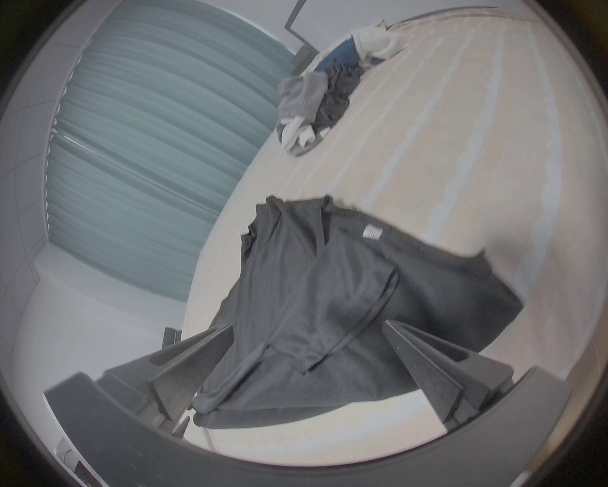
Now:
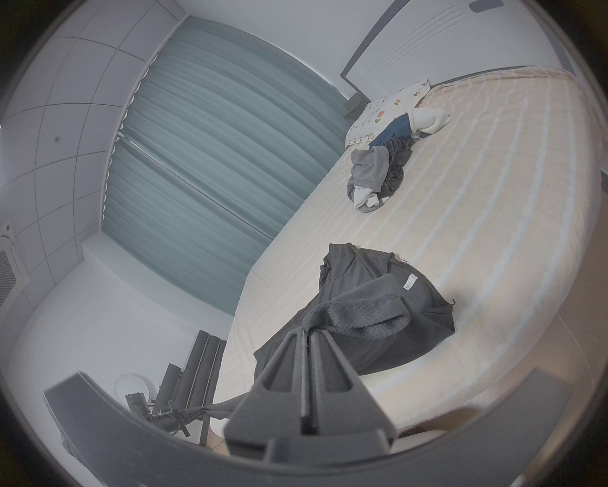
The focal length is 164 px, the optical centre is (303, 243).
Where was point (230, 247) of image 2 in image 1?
[177, 232]
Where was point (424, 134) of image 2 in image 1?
[377, 60]
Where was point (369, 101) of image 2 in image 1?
[317, 52]
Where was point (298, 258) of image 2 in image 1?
[232, 231]
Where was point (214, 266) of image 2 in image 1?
[165, 256]
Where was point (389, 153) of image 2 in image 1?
[328, 78]
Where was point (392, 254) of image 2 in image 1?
[328, 198]
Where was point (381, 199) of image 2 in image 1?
[318, 132]
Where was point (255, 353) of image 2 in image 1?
hidden
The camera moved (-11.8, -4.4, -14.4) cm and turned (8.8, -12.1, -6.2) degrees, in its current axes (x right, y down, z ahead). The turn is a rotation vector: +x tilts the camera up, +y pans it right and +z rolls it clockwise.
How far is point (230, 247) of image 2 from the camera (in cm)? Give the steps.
Same point in image 1: (177, 232)
Lens distortion: too large to triangulate
Estimated depth ≈ 197.6 cm
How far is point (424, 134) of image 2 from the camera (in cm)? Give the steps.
Same point in image 1: (377, 60)
Lens distortion: too large to triangulate
Estimated depth ≈ 43.9 cm
